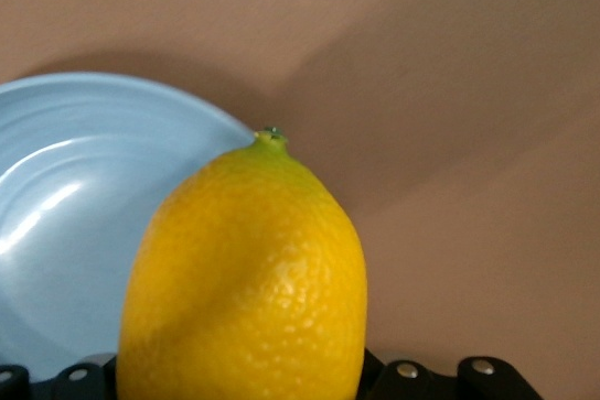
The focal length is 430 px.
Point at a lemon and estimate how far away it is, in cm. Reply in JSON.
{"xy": [245, 315], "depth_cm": 8.7}
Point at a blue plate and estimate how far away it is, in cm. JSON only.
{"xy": [49, 170], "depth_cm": 18.2}
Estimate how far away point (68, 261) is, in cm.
19.8
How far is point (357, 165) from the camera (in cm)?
20.7
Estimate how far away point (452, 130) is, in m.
0.206
